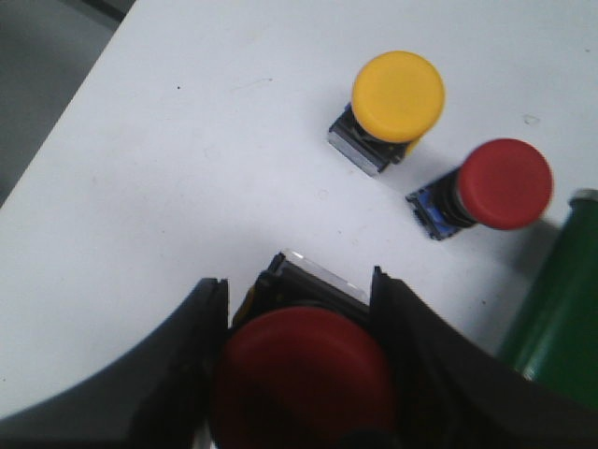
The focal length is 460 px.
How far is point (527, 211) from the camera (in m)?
0.181
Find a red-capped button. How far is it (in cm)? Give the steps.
Pixel: (505, 178)
Edges: (464, 163), (547, 204)
Apparent size = sqrt((547 - 464)^2 + (204 - 163)^2) = 93 px
Physical size ≈ 3.5 cm
Distance from the camera = focal length * physical size / apparent size = 460 * 3.5 / 93 = 17.3 cm
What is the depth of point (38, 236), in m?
0.245
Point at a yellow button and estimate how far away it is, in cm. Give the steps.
Pixel: (397, 102)
Edges: (365, 129), (430, 64)
Apparent size = sqrt((430 - 365)^2 + (129 - 64)^2) = 92 px
Physical size ≈ 3.8 cm
Distance from the camera = focal length * physical size / apparent size = 460 * 3.8 / 92 = 19.0 cm
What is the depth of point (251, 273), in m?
0.248
